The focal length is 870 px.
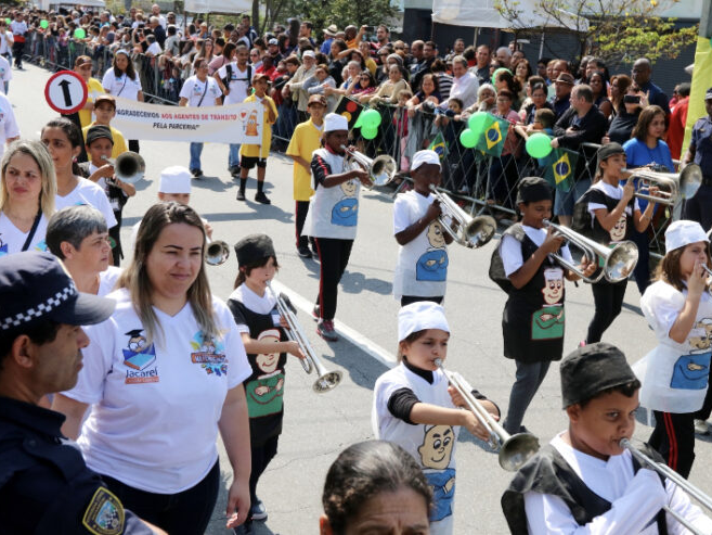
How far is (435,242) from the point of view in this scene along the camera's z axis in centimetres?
649

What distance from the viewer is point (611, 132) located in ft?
34.6

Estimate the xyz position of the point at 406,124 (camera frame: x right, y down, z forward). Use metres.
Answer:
(0.81, -2.27, 13.77)

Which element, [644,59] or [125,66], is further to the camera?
[125,66]

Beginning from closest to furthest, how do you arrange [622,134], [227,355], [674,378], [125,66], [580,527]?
[580,527] < [227,355] < [674,378] < [622,134] < [125,66]

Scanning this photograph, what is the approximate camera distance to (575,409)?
118 inches

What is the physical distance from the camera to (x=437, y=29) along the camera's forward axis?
30.4 metres

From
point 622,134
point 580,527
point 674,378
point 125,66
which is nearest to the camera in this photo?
point 580,527

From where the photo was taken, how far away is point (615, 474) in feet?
9.38

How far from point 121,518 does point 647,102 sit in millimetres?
10550

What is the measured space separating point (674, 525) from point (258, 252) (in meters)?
2.56

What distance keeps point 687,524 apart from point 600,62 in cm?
1062

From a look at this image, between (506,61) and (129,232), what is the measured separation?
7348 mm

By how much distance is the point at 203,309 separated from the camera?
3.35m

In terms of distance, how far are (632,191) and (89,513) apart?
6.15 meters

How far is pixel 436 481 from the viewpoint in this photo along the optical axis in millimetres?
3760

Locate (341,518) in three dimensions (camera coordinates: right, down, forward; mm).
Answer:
(-35, 625, 2162)

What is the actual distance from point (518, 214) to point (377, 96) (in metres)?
3.99

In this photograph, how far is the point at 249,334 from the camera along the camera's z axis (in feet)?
14.7

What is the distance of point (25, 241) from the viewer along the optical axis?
4688mm

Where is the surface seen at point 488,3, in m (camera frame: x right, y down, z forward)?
(2.48, -4.94, 16.30)

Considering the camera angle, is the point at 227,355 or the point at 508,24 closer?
the point at 227,355

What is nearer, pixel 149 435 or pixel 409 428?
pixel 149 435
